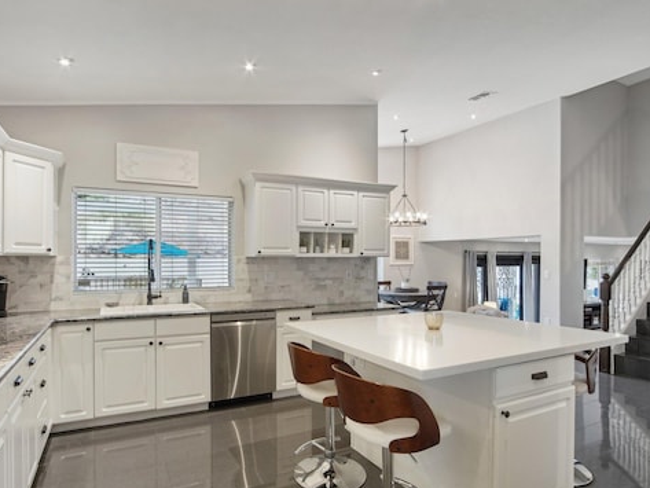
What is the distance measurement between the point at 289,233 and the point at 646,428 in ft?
11.8

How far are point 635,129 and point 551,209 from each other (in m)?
2.53

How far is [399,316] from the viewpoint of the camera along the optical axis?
3290 mm

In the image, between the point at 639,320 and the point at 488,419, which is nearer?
the point at 488,419

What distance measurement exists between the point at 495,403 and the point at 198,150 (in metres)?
3.77

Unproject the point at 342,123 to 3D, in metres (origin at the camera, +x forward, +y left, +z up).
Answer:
(5.33, -0.21, 1.47)

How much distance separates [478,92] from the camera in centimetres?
575

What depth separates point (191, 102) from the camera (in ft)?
14.8

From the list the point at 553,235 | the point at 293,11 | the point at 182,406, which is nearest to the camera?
the point at 293,11

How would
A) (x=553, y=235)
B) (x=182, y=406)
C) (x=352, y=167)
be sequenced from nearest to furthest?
(x=182, y=406) → (x=352, y=167) → (x=553, y=235)

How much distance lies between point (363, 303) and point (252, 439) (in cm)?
243

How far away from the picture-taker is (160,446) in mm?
3123

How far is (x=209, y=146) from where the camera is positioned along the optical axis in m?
4.64

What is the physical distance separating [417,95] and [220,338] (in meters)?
3.89

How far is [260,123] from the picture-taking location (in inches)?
193

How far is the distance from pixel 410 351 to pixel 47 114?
3.94 m

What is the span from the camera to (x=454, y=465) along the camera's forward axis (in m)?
2.25

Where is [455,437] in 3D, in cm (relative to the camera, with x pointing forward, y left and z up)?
(224, -67, -101)

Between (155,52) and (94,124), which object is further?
(94,124)

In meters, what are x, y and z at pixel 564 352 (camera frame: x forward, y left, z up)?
(2.19, -1.19, -0.54)

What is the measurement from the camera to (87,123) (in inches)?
161

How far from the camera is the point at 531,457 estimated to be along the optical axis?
2.15 meters

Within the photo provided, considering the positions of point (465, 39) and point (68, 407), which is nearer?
point (68, 407)
